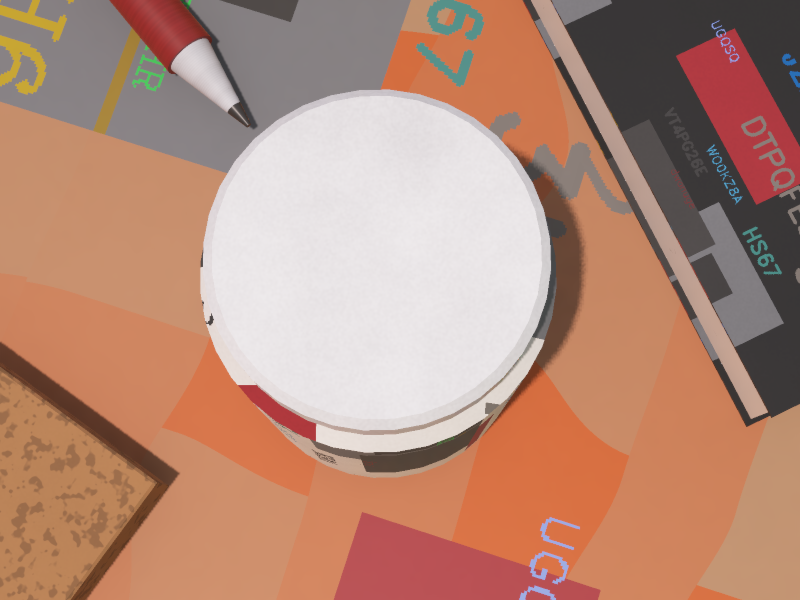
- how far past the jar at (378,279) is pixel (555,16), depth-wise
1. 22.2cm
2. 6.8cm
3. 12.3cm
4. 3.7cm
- 3
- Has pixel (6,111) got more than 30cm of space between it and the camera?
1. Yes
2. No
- 1
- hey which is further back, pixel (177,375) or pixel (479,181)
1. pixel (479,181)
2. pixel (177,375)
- 2
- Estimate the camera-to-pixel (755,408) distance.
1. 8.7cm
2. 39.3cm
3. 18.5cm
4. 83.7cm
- 2
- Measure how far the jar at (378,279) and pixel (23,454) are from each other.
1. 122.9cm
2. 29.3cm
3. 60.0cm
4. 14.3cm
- 4
